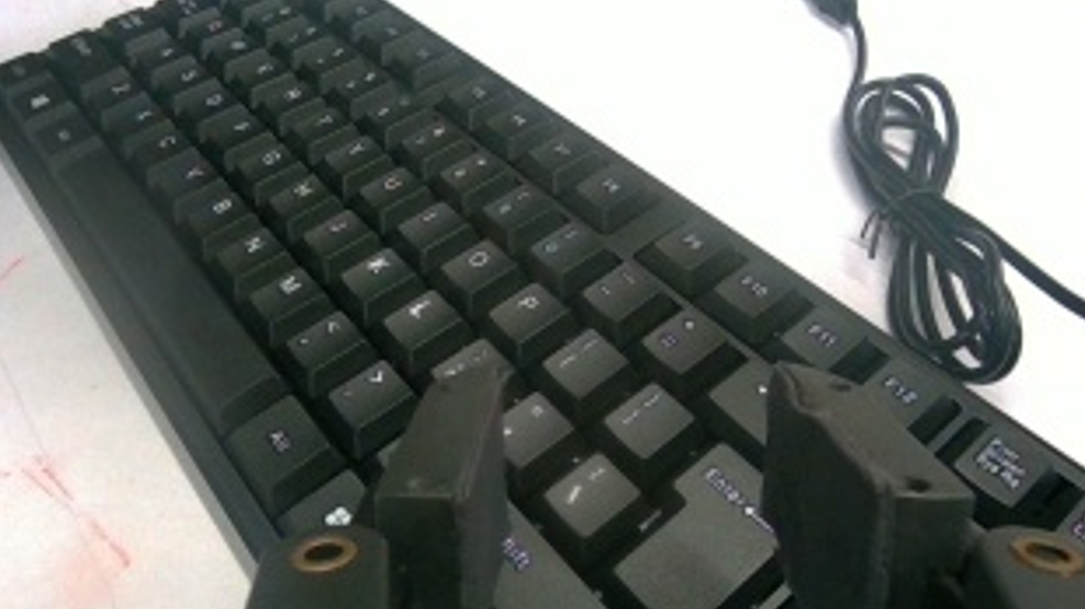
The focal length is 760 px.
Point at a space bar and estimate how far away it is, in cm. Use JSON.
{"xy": [222, 369], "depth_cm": 16.5}
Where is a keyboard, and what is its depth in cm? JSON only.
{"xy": [344, 225], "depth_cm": 18.7}
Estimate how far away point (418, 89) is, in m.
0.227
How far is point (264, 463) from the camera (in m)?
0.149
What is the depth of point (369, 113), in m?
0.214
